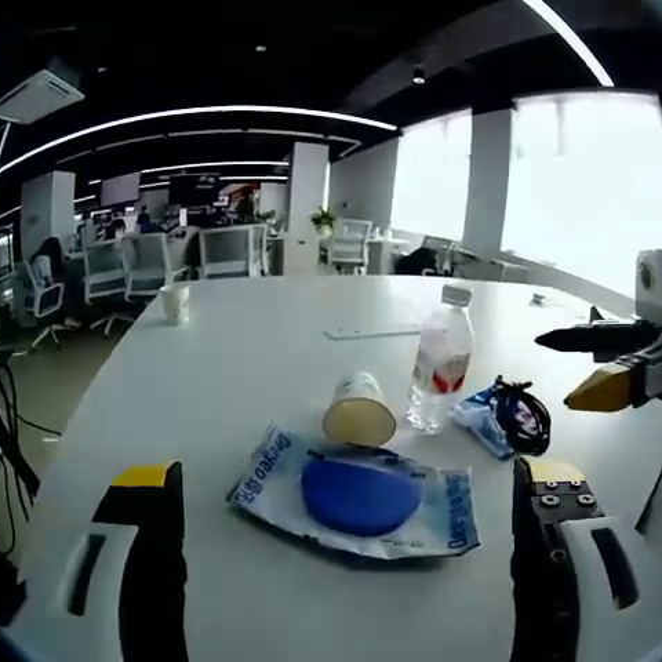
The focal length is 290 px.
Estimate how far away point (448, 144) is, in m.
2.998
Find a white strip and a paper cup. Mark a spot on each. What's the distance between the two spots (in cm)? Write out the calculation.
White strip: at (207, 109), depth ≈ 259.2 cm
Paper cup: at (357, 417), depth ≈ 28.6 cm
Offset across the image ≈ 349.5 cm
Depth offset = 259.2 − 28.6 = 230.6 cm
Straight-line distance = √(offset across the image² + depth offset²) = √(349.5² + 230.6²) = 418.7 cm
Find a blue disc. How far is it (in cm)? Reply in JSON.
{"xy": [355, 499], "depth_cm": 22.7}
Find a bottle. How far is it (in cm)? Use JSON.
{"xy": [446, 334], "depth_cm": 28.5}
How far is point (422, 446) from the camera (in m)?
0.312
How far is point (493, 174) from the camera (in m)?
2.442
